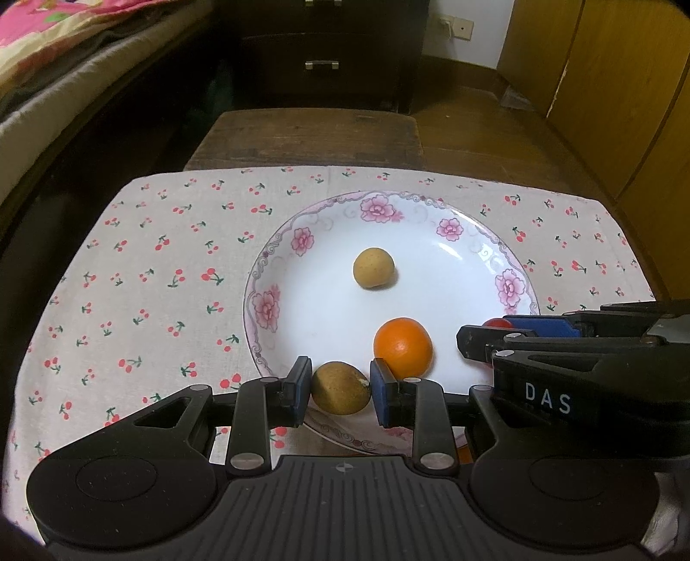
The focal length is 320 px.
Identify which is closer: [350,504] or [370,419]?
[350,504]

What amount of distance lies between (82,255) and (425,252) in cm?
31.0

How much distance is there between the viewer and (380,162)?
1.080 feet

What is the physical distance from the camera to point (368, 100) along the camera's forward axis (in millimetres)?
849

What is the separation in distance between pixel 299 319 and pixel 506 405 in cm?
14.4

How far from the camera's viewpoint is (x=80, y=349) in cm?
18.2

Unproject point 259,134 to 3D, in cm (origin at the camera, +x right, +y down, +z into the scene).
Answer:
(-10.5, -19.5, 35.8)

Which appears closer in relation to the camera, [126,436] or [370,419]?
[126,436]

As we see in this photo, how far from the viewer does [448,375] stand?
18.9 centimetres

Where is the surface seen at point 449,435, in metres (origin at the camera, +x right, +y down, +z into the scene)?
(0.026, 0.035, 0.071)

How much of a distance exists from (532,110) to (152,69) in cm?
114.2

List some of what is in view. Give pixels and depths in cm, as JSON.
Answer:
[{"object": "orange", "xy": [402, 352], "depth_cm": 16.8}, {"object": "smaller tan round fruit", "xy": [373, 273], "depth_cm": 20.7}, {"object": "white plate", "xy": [431, 216], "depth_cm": 23.8}, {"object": "cherry-print cloth", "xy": [142, 276], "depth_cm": 22.5}]

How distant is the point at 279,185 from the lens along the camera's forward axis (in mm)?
289

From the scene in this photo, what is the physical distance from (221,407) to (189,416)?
18 millimetres

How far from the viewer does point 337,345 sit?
0.650 ft

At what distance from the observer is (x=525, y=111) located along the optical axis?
920 mm

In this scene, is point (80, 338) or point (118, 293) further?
point (118, 293)

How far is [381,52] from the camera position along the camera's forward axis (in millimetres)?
714
